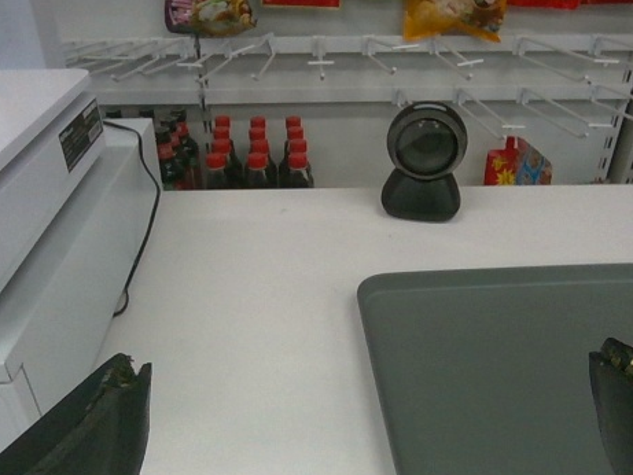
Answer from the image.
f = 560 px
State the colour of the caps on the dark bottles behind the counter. The bottle caps are red.
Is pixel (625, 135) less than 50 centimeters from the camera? no
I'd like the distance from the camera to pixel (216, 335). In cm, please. 48.3 centimeters
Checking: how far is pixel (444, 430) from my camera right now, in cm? 38.7 centimeters
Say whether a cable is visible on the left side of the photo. Yes, it is.
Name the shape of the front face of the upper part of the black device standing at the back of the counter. Round
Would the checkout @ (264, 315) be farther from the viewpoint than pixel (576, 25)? no
